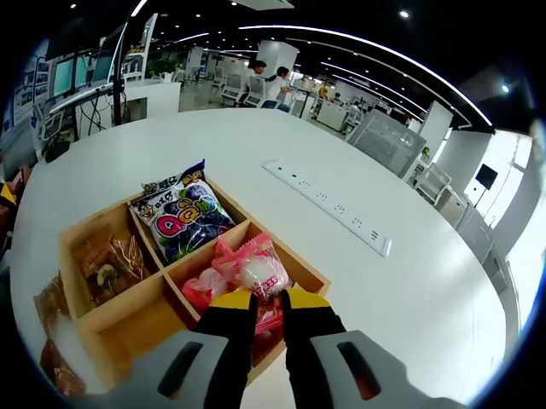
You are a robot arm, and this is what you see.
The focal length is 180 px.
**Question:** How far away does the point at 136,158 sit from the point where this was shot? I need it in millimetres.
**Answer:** 281

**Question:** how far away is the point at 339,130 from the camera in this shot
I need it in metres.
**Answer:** 4.627

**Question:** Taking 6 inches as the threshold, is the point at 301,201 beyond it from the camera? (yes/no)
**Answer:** Yes.

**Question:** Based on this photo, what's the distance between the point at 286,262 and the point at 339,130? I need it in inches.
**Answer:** 213.7

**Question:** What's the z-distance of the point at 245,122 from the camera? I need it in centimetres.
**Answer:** 57.9

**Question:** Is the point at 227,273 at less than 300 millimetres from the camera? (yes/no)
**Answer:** Yes.

